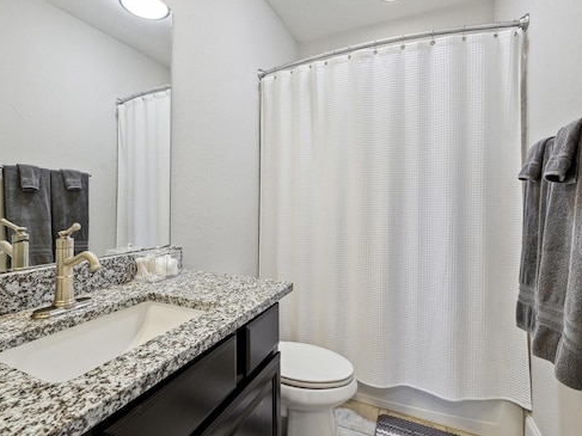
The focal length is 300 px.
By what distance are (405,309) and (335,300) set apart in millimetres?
372

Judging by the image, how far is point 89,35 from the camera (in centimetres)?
97

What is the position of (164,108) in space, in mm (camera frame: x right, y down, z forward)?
(-542, -468, 1242)

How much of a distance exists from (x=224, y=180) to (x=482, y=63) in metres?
1.39

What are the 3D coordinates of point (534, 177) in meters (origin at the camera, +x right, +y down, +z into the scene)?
(0.83, -0.14, 1.10)

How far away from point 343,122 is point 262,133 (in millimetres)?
517

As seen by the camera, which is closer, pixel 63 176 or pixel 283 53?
pixel 63 176

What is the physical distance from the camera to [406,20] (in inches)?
83.9

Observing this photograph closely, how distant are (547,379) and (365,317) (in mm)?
752

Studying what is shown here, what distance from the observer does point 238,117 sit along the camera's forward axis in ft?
5.53

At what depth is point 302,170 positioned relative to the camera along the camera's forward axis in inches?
71.7

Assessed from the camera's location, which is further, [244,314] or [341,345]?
[341,345]

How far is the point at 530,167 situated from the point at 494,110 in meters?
0.56

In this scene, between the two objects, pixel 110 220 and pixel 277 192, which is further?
pixel 277 192

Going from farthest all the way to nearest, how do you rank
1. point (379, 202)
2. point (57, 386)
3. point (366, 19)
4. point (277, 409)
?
1. point (366, 19)
2. point (379, 202)
3. point (277, 409)
4. point (57, 386)

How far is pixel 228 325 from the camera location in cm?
73

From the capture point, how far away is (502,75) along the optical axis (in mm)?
1510

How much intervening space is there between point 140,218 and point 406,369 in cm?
155

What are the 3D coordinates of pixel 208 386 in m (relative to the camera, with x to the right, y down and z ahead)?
(-0.19, 0.38, 0.68)

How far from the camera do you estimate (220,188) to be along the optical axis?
1.54 meters

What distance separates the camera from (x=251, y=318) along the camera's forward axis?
839 millimetres

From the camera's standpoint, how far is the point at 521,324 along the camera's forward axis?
1.19m

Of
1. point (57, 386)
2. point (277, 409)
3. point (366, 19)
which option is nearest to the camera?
point (57, 386)
